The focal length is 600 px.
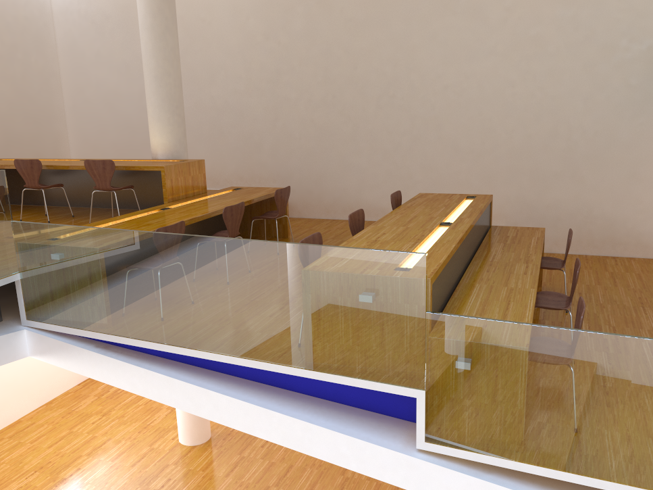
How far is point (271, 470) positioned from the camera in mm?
7335

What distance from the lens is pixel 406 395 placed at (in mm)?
3323

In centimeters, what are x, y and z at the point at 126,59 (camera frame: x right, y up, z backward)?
(-299, 277, -899)

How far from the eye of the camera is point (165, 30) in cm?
679

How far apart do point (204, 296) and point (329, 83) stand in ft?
16.1

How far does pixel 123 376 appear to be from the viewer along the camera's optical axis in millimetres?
4213

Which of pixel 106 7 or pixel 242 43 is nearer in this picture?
pixel 242 43

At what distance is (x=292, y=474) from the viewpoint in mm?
7227

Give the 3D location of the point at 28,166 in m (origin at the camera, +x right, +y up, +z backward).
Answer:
(-3.23, 0.85, -6.52)

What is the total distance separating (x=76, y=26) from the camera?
9.18m

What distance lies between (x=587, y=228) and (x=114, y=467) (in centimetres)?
667

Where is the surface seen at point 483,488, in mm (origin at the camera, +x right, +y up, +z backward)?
(836, -1297, -3178)

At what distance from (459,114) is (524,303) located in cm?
422

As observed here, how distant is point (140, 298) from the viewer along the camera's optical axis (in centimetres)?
404

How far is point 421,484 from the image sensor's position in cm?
334

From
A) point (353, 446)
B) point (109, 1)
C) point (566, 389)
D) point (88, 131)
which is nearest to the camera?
point (566, 389)

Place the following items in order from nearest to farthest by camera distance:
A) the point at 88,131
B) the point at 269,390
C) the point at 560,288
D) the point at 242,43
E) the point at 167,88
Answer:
the point at 269,390 → the point at 560,288 → the point at 167,88 → the point at 242,43 → the point at 88,131

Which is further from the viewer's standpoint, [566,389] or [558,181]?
[558,181]

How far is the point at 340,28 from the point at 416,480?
19.8 feet

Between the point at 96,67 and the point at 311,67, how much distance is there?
3568 mm

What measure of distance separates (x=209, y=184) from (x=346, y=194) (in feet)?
7.10

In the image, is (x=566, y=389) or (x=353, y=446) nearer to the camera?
(x=566, y=389)

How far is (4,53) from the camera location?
853cm
